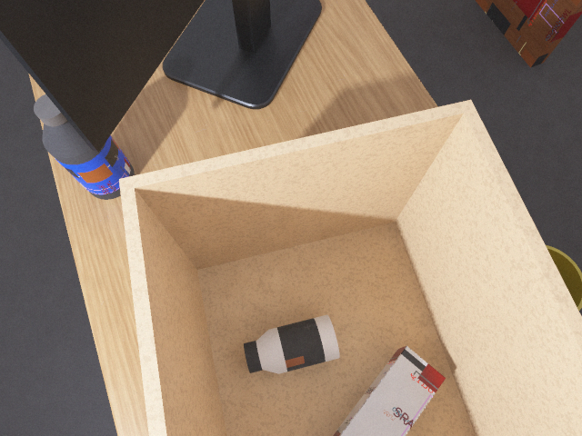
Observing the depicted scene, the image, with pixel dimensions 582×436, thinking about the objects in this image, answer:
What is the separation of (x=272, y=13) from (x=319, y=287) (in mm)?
414

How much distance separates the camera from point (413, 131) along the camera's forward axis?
319 mm

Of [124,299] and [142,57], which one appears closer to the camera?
[142,57]

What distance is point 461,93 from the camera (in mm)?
1547

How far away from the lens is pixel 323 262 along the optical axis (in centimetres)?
49.5

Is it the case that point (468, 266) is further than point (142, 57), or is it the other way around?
point (142, 57)

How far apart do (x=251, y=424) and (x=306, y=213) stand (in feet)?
0.729

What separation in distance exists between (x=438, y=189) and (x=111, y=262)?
0.370 meters

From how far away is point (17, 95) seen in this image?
1.542 metres

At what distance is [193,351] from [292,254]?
178 mm

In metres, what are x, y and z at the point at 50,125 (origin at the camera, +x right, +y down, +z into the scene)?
(-0.233, -0.089, 0.406)

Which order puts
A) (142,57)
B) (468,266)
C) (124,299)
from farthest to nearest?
(124,299) > (142,57) > (468,266)

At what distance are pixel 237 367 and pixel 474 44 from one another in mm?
1617

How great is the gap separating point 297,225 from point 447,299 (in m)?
0.163

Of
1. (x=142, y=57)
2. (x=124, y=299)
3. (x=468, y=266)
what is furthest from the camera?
(x=124, y=299)

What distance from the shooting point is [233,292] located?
48.2cm

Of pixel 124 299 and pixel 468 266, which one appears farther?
pixel 124 299

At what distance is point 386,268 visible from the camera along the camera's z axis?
49.3cm

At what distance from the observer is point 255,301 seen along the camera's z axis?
0.478 metres

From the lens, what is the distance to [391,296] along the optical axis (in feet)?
1.579

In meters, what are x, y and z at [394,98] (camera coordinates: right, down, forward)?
(0.140, -0.162, 0.585)

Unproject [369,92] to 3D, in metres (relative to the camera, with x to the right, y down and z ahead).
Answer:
(0.108, -0.173, 0.589)

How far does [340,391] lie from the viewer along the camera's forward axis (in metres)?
0.444
